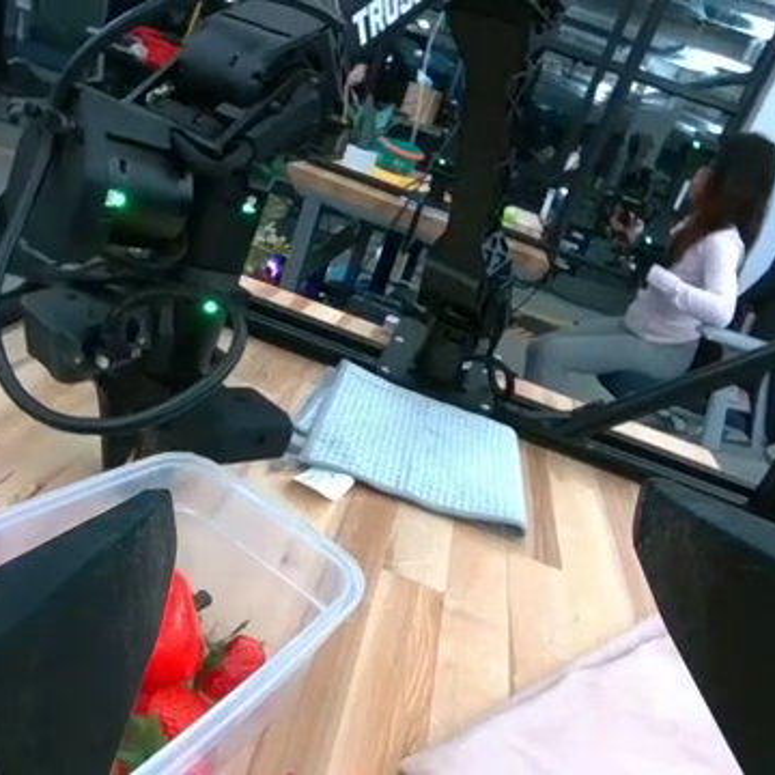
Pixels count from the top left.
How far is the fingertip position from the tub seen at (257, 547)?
23.5 cm
